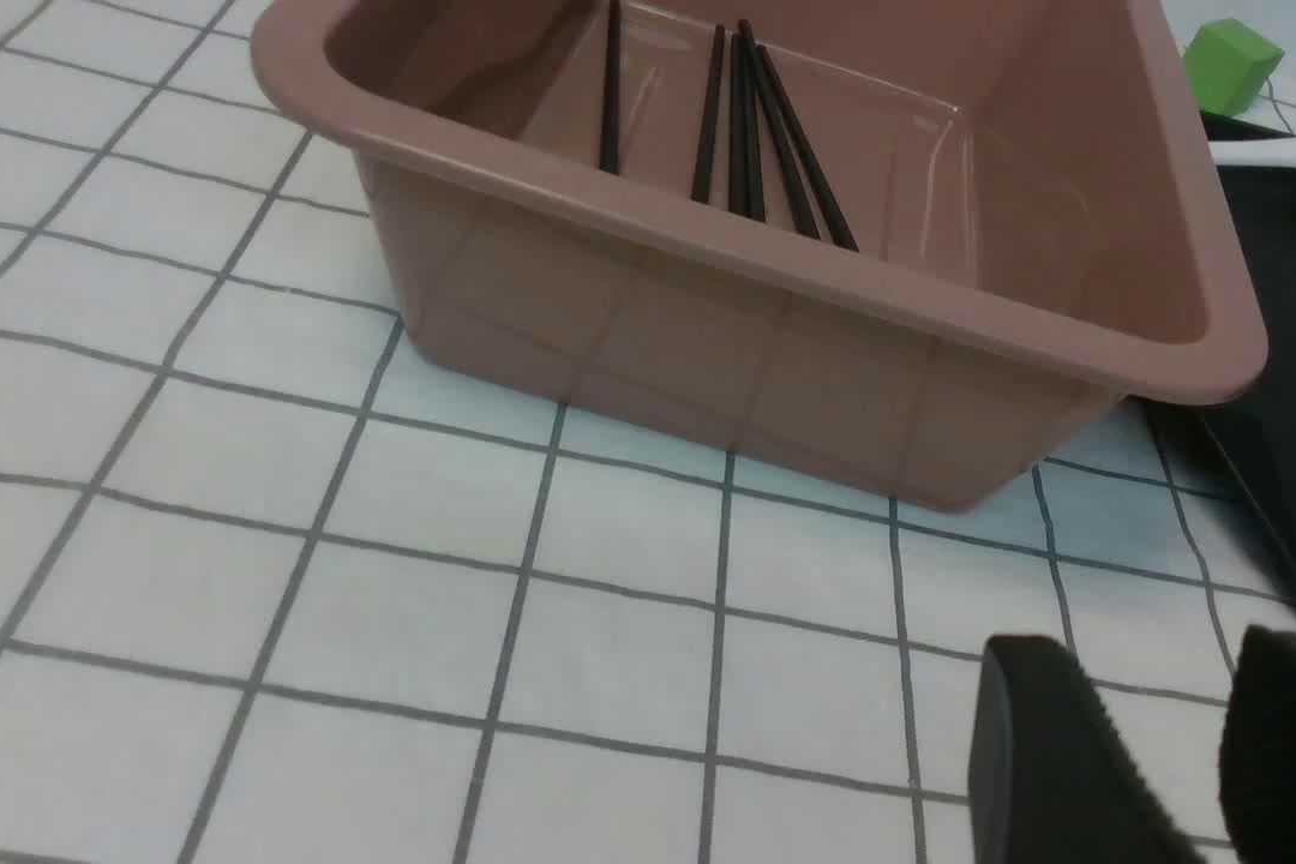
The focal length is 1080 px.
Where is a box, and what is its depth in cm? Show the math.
Location: (796, 349)
Edges: (385, 255), (1241, 255)
Apparent span = 1241 − 385 = 856 px
Physical span ≈ 19.7 cm
Distance = focal length × physical span ÷ apparent span = 1080 × 19.7 ÷ 856 = 24.9 cm
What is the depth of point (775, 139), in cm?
41.8
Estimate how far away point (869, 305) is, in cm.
21.3
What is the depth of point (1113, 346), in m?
0.219
